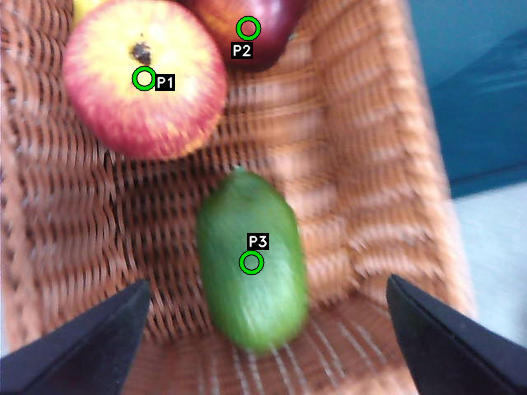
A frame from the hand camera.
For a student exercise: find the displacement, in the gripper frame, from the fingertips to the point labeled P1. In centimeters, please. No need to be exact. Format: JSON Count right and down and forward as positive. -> {"right_cm": -5, "down_cm": -6, "forward_cm": 5}
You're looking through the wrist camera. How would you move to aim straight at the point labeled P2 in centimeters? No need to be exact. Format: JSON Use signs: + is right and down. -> {"right_cm": -1, "down_cm": -8}
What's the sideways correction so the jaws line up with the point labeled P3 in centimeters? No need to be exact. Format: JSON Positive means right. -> {"right_cm": -1}
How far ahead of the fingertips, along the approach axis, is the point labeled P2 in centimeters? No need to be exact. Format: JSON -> {"answer_cm": 9}
